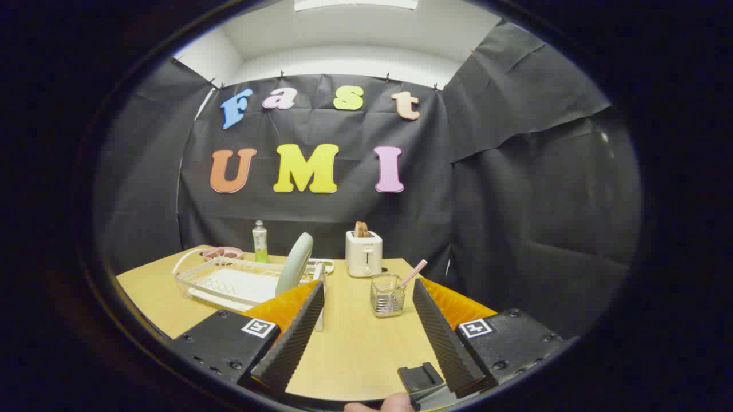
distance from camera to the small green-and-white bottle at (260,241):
0.648 metres.
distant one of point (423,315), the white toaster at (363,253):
The white toaster at (363,253).
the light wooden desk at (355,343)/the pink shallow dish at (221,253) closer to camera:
The light wooden desk.
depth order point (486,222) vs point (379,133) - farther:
Point (379,133).
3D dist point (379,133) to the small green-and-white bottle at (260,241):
0.937 metres.
